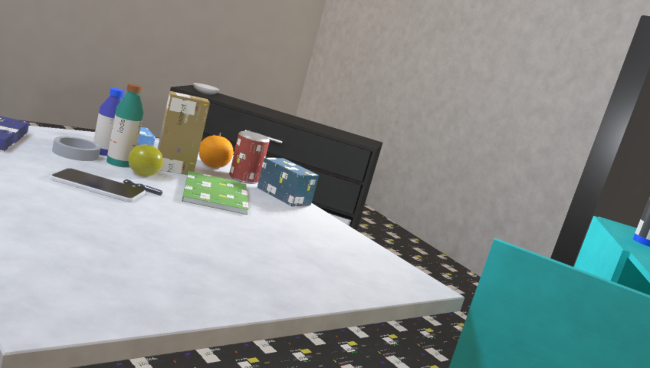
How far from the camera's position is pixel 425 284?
118.6 centimetres

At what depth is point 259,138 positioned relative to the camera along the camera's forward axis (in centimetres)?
150.1

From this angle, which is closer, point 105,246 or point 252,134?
point 105,246

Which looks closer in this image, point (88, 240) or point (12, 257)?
point (12, 257)

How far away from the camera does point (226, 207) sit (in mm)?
1286

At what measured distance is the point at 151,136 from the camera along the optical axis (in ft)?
5.228

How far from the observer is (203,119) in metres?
1.424

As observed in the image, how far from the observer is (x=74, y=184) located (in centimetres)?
118.1

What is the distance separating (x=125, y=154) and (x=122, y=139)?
0.032m

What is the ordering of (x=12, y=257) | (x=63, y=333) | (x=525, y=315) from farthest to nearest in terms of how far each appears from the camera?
1. (x=525, y=315)
2. (x=12, y=257)
3. (x=63, y=333)

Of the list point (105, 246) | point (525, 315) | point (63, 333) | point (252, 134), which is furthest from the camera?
point (252, 134)

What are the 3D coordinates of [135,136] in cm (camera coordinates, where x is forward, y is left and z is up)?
(137.3, 40.3, 10.0)

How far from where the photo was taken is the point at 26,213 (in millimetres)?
1010

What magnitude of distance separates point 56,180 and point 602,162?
5.378ft

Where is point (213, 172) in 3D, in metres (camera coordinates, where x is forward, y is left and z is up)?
(1.535, 0.265, 0.028)

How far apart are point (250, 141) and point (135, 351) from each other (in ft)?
2.586

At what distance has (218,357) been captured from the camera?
211.5cm

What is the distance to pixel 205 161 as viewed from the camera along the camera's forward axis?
5.077ft

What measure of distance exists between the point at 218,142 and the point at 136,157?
0.843ft

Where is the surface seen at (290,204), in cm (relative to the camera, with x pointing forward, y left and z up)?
(143.4, 7.6, -4.5)

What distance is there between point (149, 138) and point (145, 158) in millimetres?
283

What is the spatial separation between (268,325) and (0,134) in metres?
0.748

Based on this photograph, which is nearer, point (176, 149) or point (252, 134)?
point (176, 149)
